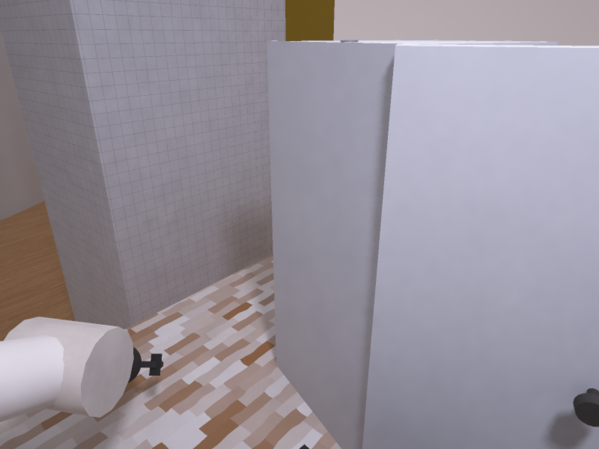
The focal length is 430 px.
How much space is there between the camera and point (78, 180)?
1.252 meters

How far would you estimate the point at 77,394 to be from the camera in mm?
428

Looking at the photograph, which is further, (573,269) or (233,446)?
(233,446)

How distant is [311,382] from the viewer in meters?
0.686

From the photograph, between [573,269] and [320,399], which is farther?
[320,399]

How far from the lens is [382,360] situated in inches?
19.57

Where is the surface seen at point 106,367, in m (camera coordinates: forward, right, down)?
(0.466, -0.209, 0.155)

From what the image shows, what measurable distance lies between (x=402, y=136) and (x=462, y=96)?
6.1cm

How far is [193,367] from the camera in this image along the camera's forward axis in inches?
31.43

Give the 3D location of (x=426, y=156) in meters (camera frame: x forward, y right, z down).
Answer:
(0.387, 0.114, -0.062)

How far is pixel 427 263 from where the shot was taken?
16.66 inches

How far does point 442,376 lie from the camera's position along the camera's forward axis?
45.8 cm

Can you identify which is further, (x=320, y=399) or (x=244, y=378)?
(x=244, y=378)

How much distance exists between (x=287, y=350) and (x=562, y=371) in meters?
0.451

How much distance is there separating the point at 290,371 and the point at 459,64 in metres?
0.576

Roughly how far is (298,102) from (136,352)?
423mm

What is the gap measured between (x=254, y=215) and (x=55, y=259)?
5.152 ft

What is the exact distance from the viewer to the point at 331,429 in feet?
2.160

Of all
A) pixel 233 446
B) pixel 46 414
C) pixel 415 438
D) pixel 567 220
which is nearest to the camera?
pixel 567 220

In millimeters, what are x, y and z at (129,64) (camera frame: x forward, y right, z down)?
(1110, -440, -413)

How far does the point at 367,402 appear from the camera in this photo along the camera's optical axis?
0.534 m

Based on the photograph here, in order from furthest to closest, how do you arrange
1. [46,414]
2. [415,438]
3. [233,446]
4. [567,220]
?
1. [46,414]
2. [233,446]
3. [415,438]
4. [567,220]

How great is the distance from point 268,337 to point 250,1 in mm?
1049
